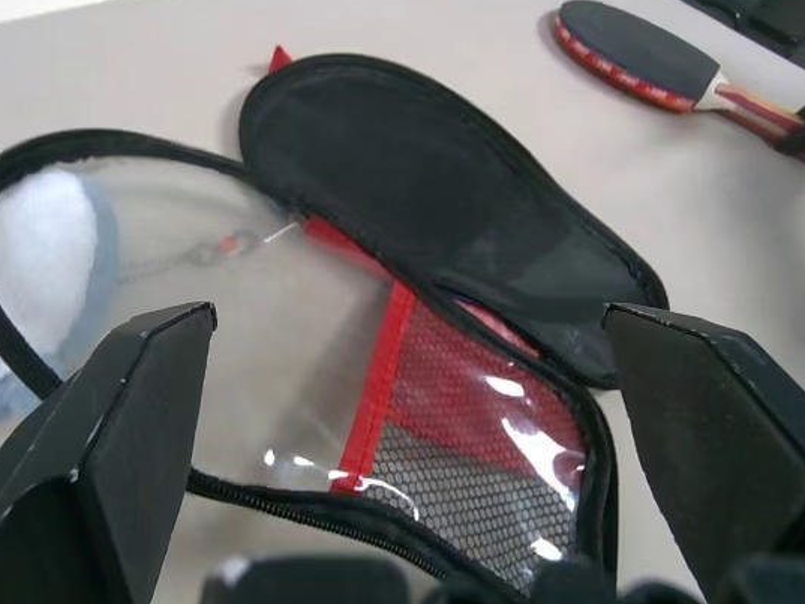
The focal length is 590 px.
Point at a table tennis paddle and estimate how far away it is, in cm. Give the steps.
Location: (640, 59)
Opposite edges: (557, 16), (786, 131)
Apparent size = sqrt((786 - 557)^2 + (131 - 16)^2) = 256 px
Real size ≈ 20.4 cm
Depth = focal length * real size / apparent size = 590 * 20.4 / 256 = 47.0 cm
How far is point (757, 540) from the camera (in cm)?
6.5
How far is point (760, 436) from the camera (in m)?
0.07
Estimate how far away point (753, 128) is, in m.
0.47
